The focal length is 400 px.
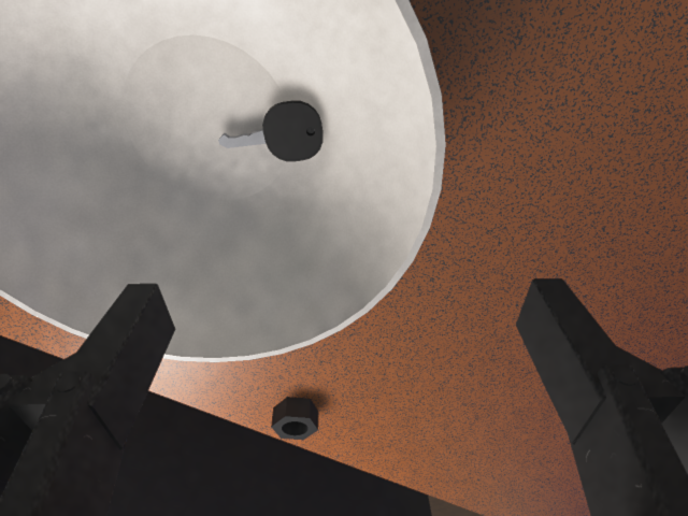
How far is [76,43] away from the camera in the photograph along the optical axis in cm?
15.2

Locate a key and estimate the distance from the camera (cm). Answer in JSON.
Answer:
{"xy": [285, 132], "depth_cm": 17.5}

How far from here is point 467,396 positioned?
32.1 centimetres

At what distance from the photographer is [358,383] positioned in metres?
0.305

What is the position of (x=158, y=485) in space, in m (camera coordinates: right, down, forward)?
(-0.252, 0.309, 0.538)

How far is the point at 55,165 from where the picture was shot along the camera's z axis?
17.2 centimetres

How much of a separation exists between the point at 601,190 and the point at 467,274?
0.083 metres

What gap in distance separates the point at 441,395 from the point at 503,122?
21.9 centimetres

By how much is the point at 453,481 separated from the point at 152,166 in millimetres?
411

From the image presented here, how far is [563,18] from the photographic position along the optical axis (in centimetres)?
16.2

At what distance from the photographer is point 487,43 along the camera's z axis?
166 mm

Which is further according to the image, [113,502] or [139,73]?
[113,502]

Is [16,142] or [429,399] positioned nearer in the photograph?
[16,142]

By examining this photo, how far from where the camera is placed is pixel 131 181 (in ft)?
0.625

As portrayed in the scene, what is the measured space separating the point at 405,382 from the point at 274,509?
465mm

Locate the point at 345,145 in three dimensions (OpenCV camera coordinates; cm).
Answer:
(0.1, -5.0, 17.6)

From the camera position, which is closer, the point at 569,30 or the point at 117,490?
the point at 569,30

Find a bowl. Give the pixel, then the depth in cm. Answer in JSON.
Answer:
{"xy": [195, 203], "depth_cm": 20.1}

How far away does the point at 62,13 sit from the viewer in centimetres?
14.2

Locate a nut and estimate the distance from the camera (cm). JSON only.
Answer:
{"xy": [295, 413], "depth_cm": 30.1}
